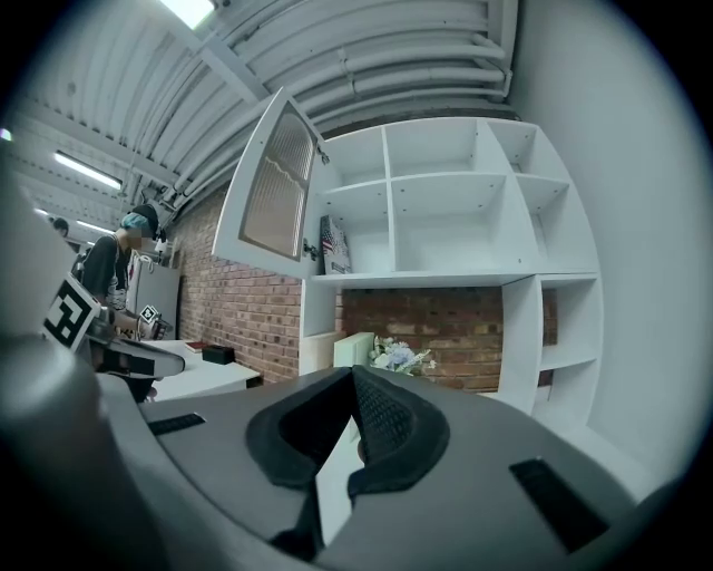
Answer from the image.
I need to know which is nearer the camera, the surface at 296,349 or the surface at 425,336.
surface at 425,336

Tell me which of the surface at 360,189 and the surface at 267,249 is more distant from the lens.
surface at 360,189

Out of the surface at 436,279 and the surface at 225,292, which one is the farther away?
surface at 225,292

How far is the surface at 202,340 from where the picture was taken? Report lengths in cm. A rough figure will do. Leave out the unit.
119

